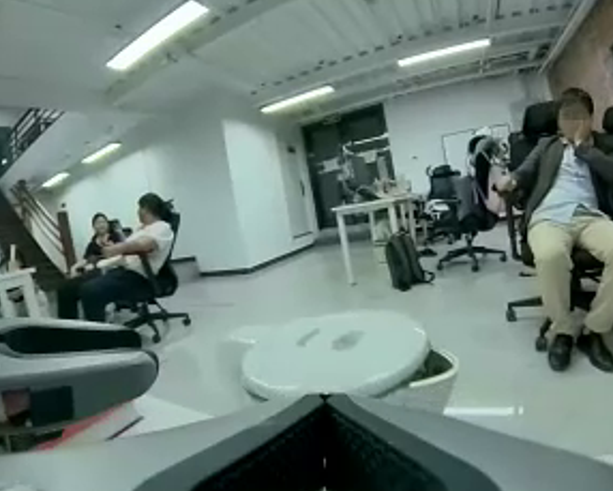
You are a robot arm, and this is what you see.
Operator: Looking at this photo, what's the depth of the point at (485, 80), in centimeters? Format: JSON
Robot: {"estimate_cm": 421.4}
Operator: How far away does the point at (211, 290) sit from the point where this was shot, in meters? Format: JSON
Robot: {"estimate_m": 3.917}
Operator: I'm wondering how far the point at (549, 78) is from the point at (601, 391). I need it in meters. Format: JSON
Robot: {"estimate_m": 5.088}
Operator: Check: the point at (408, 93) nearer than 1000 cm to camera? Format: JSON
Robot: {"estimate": true}
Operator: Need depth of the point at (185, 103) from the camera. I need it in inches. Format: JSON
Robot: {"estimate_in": 181.9}
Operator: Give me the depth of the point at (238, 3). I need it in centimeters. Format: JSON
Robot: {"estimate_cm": 258.8}
